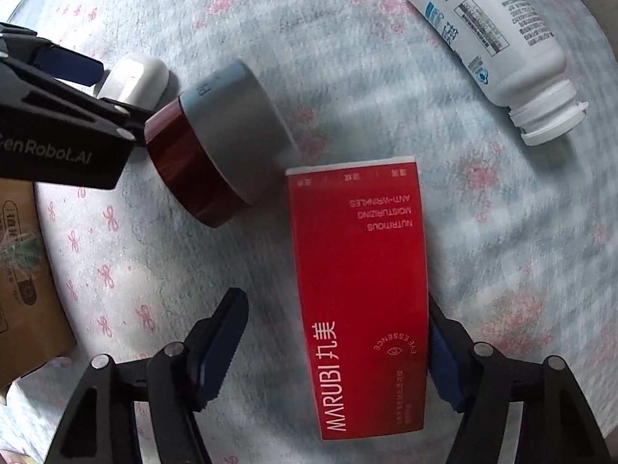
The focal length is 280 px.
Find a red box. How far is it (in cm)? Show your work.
Pixel: (362, 289)
Edges: (300, 306), (427, 293)
Span in the image = √((427 - 300)² + (306 - 293)²) = 128 px
Real span ≈ 4.1 cm
Depth = focal length × real span / span in the image = 280 × 4.1 / 128 = 9.0 cm
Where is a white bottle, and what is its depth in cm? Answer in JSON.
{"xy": [492, 28], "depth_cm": 7.5}
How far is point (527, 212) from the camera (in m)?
0.11
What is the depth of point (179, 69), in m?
0.12
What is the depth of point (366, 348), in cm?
8.4
